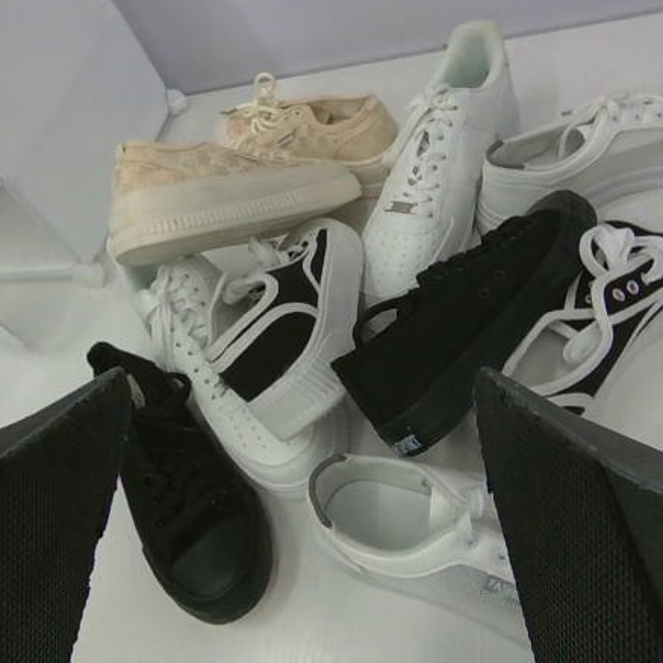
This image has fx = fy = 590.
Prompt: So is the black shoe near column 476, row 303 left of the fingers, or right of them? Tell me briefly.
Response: Hmm, right.

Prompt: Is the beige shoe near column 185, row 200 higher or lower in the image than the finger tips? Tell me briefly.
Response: In the image, the beige shoe near column 185, row 200 appears higher than the finger tips.

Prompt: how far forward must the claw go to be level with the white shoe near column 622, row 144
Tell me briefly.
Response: 30.5 cm more.

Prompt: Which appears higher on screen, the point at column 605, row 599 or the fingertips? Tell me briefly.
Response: The fingertips are higher in the camera image.

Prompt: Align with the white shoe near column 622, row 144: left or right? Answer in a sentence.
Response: That's right.

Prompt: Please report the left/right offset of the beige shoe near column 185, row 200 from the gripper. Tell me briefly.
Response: 8.4 cm to the left or so.

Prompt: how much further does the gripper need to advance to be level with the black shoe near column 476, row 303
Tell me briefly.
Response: 15.6 cm more.

